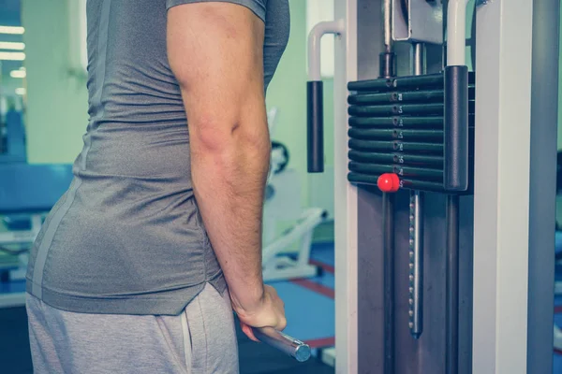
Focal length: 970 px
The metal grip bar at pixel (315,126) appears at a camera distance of 6.5 ft.
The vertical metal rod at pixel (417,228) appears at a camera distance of 6.4 ft.
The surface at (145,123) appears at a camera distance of 4.8 ft.
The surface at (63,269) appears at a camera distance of 4.8 ft.
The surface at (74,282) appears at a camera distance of 4.7 ft.
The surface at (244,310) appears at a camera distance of 4.9 ft.
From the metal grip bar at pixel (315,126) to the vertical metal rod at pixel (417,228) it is 1.0 ft.
